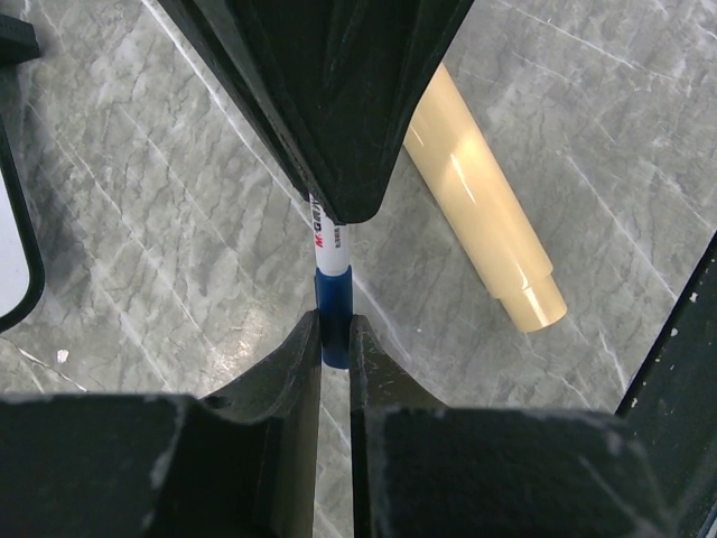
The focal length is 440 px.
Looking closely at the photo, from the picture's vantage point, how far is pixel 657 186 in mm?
226

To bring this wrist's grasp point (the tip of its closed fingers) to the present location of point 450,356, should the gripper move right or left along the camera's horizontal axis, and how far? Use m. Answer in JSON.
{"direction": "right", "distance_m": 0.053}

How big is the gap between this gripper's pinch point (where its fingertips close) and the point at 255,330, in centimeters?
8.5

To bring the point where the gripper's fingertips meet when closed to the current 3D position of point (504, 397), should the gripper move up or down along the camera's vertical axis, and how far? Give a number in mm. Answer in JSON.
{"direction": "down", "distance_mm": 46}

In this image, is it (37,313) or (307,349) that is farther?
(37,313)

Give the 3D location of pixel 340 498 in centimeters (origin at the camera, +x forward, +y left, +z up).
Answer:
(21.7, 0.8, -11.3)

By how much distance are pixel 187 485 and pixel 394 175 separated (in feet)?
0.65

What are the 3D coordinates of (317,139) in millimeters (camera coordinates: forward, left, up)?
(92, 8, 28)

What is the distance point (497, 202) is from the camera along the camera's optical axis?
195 mm

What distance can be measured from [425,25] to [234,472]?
8.8cm

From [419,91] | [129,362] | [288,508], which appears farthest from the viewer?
[129,362]

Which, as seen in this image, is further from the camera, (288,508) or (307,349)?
(307,349)

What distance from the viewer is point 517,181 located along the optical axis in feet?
0.74

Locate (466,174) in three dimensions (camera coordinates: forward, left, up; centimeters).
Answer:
(19.5, -4.9, 4.3)

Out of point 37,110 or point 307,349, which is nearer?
point 307,349

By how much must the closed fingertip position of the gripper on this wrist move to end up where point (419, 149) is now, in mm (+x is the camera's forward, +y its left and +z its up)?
(51, -35, 74)

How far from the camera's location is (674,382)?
22.0 centimetres

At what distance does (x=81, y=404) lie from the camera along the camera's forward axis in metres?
0.04

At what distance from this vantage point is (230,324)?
0.723 ft

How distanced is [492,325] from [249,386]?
6.43 inches

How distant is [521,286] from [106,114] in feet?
0.73

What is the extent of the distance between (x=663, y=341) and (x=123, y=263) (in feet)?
0.91

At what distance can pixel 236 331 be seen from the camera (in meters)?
0.22

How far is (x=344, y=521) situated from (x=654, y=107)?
26.7 cm

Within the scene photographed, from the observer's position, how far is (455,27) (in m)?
0.09

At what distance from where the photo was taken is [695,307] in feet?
0.73

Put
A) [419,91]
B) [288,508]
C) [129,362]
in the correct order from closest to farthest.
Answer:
[288,508], [419,91], [129,362]
